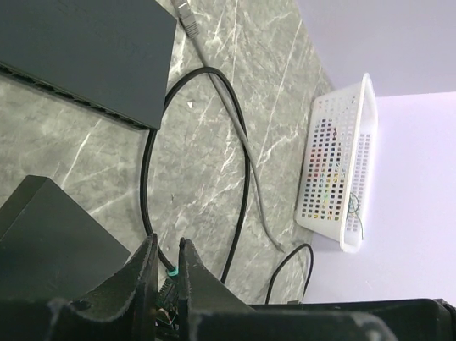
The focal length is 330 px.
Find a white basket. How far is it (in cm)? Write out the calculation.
Position in the image: (336, 167)
Opposite edges: (328, 237), (346, 87)
Apparent span = √((346 - 328)² + (237 - 87)²) = 151 px
Real span ≈ 29.9 cm
Depth = focal length × real span / apparent span = 330 × 29.9 / 151 = 65.3 cm
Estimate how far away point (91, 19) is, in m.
0.221
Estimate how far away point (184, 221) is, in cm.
37.7
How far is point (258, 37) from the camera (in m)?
0.474
